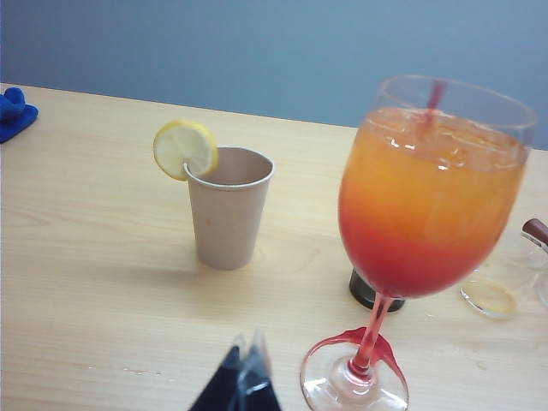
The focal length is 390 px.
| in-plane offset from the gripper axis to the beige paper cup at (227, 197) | Left by 35 mm; down by 60 mm |
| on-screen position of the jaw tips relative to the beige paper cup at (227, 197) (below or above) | Below |
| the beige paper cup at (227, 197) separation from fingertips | 213 mm |
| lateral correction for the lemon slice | Left by 73 mm |
